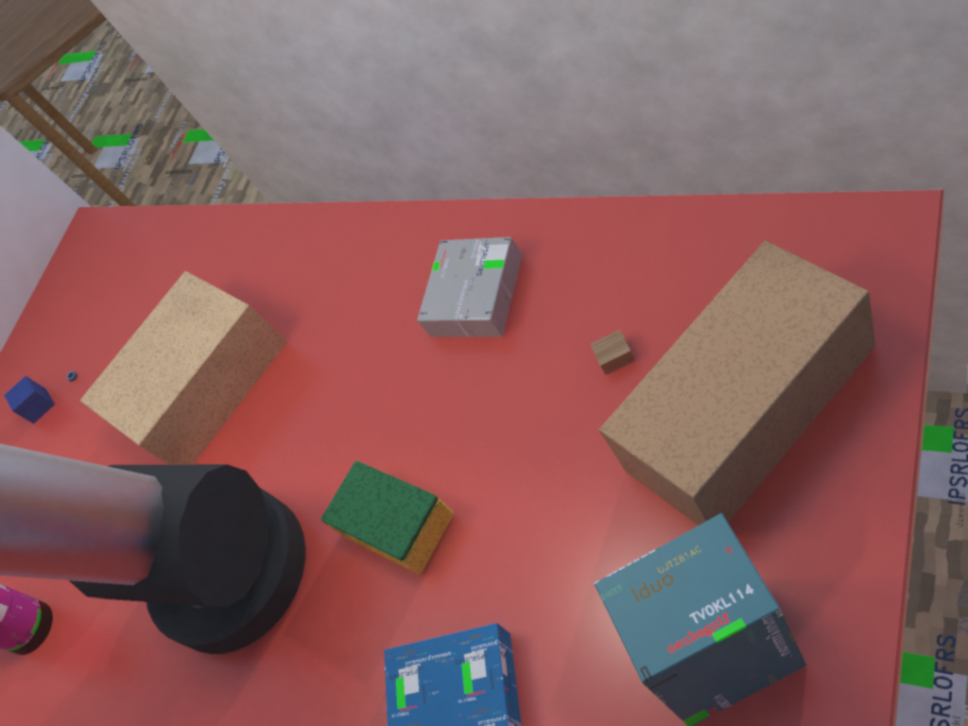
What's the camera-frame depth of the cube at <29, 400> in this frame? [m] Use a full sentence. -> The cube at <29, 400> appears at a camera distance of 1.013 m.
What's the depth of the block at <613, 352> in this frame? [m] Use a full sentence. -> The block at <613, 352> appears at a camera distance of 0.787 m.
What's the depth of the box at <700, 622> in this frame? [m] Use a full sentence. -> The box at <700, 622> appears at a camera distance of 0.547 m.
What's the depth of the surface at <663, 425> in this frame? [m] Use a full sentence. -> The surface at <663, 425> appears at a camera distance of 0.672 m.
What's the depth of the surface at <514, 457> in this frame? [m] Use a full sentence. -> The surface at <514, 457> appears at a camera distance of 0.793 m.
